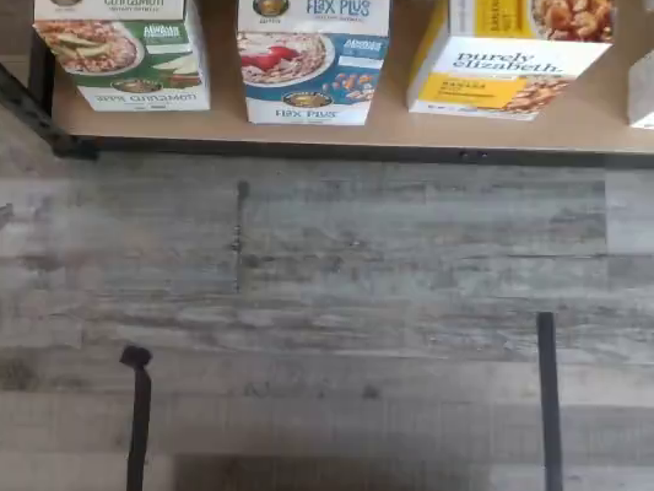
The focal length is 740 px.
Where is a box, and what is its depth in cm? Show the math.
Position in the image: (118, 22)
Edge pixels: (40, 34), (200, 29)
Span in the image = sqrt((200 - 40)**2 + (34 - 29)**2) = 160 px
Actual span ~ 13.7 cm
Depth = focal length * actual span / span in the image = 740 * 13.7 / 160 = 63.4 cm
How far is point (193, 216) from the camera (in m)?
0.869
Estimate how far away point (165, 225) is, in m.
0.869
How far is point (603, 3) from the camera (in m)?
0.596
